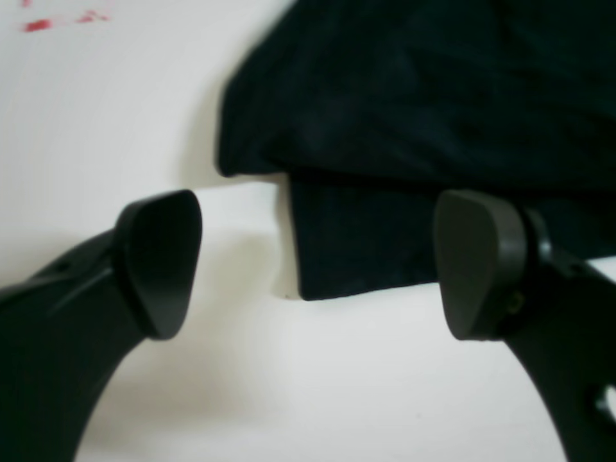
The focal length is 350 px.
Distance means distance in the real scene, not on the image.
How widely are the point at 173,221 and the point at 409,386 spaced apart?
13.7cm

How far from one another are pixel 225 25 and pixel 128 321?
0.686 feet

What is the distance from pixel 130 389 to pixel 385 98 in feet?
0.70

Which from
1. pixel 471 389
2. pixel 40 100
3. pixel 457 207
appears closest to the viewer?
pixel 457 207

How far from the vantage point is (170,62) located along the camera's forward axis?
230mm

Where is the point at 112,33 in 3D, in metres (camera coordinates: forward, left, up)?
(0.246, 0.133, 0.135)

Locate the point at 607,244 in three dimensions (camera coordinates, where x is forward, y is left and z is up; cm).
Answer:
(15.3, -14.0, -0.6)

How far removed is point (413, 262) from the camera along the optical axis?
17.2 cm

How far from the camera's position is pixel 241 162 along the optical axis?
18.0cm

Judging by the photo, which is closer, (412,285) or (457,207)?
(457,207)

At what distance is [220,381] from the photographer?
0.629ft

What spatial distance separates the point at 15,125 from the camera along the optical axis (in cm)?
25.6

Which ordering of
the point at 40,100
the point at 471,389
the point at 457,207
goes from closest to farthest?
1. the point at 457,207
2. the point at 471,389
3. the point at 40,100

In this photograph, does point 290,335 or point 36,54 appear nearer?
point 290,335

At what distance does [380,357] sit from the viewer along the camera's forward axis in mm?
173

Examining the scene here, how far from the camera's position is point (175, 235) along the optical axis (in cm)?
9.3

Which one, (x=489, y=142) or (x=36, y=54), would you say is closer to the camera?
(x=489, y=142)

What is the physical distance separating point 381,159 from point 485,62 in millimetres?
78

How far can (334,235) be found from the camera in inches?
7.23

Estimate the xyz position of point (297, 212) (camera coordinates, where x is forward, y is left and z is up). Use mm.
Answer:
(191, 5, 10)

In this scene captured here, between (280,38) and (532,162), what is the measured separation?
144 millimetres

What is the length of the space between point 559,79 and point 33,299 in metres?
0.22

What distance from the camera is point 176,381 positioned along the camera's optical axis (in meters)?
0.20
